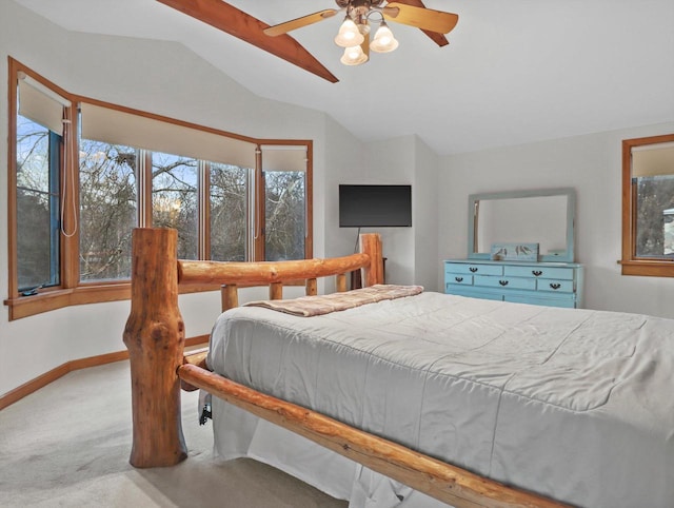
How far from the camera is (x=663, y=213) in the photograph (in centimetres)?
364

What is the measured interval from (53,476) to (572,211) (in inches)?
177

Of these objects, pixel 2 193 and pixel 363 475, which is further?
pixel 2 193

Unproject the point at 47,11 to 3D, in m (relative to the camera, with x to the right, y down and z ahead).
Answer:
(-2.08, -1.75, 2.87)

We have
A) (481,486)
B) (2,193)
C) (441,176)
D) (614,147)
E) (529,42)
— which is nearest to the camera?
(481,486)

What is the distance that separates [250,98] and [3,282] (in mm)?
2882

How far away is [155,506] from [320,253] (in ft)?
10.4

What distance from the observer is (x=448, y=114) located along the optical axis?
419cm

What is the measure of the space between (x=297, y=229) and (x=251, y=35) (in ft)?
6.68

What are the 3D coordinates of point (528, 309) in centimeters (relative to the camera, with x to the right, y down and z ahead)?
(97, 28, 203)

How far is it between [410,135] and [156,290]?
11.9 ft

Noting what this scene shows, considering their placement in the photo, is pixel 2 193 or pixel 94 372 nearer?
pixel 2 193

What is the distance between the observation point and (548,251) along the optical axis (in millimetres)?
4125

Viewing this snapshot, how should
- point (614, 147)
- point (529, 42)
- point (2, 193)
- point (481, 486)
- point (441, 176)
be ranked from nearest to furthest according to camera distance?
point (481, 486)
point (2, 193)
point (529, 42)
point (614, 147)
point (441, 176)

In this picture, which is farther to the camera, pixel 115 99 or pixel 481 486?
pixel 115 99

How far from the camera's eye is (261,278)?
2.13 meters

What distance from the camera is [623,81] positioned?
326cm

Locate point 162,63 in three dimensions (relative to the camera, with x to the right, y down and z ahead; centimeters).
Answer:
(-163, -177, 371)

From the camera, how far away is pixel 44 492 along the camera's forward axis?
65.5 inches

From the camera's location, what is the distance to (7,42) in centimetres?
257

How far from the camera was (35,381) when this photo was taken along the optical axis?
2.77 meters

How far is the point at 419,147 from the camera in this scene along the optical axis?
4.65 meters

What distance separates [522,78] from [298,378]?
3334mm
